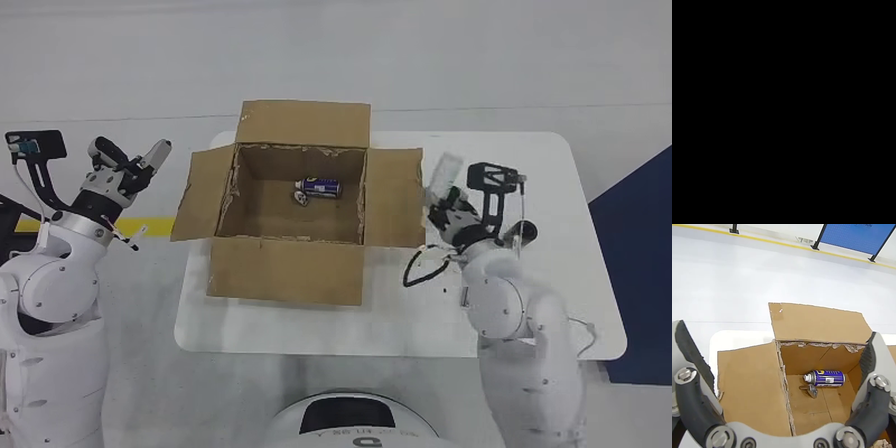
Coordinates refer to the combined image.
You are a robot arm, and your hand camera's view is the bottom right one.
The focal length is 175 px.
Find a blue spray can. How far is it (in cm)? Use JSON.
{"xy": [826, 378], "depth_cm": 48.2}
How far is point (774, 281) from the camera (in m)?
2.07
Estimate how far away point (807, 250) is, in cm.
313.2
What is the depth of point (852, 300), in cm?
238.9
